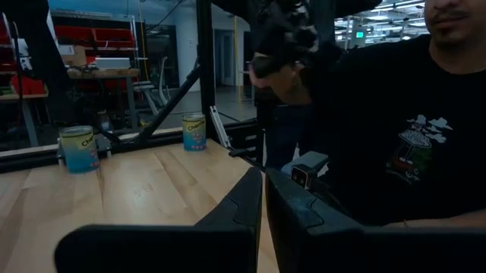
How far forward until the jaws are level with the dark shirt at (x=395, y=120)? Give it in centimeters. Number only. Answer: 34.3
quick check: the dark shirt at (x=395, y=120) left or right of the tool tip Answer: right
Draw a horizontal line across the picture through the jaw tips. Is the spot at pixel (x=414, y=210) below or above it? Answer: below
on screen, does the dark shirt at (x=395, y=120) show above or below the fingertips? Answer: above
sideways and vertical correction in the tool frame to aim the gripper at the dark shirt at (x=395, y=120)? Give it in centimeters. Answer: 26.8 to the right / 6.8 down
